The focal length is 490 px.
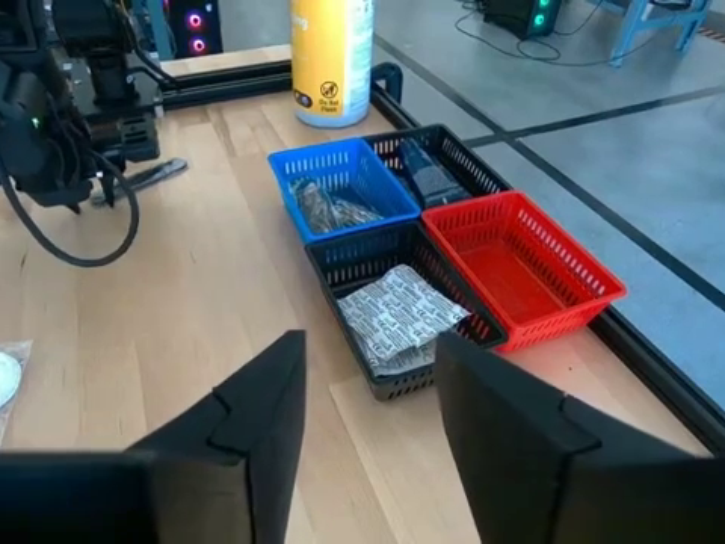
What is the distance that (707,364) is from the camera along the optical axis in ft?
4.77

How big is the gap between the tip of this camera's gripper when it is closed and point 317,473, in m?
0.26

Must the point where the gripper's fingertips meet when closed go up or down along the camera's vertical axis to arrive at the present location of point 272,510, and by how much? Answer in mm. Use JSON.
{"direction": "down", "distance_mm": 17}

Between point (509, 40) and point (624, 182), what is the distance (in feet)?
5.37

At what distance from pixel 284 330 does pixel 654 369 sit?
30.3 centimetres

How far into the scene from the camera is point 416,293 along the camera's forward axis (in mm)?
429

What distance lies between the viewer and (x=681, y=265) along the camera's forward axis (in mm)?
1756

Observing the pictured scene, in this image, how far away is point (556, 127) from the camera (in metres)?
2.43

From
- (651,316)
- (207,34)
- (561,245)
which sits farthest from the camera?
(207,34)

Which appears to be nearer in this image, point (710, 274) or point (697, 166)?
point (710, 274)

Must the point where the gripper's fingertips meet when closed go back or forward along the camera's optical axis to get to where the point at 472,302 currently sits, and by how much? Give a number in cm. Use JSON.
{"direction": "forward", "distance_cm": 29.4}

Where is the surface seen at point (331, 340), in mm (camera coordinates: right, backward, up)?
(-28, -425, -60)

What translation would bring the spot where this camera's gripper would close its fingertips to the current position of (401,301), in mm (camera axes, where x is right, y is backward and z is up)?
(29, -316, -7)

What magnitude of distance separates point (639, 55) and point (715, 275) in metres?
2.04

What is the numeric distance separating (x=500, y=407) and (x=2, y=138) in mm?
406

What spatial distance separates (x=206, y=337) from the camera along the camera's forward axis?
0.42 meters

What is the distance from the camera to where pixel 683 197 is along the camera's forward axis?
205.1 centimetres

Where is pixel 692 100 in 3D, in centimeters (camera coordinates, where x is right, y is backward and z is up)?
(175.6, -271.7, 91.5)

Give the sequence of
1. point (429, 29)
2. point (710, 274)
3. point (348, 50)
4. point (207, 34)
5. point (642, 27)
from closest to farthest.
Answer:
1. point (348, 50)
2. point (710, 274)
3. point (207, 34)
4. point (642, 27)
5. point (429, 29)

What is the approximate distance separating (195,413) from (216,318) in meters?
0.39

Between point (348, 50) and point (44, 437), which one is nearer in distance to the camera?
point (44, 437)

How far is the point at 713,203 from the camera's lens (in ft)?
6.67

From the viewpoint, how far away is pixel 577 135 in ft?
7.84

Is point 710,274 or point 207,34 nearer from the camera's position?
point 710,274

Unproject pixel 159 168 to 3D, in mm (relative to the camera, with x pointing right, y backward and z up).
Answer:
(-254, -594, 129)

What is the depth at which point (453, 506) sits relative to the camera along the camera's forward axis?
0.33m

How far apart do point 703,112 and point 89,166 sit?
3049 millimetres
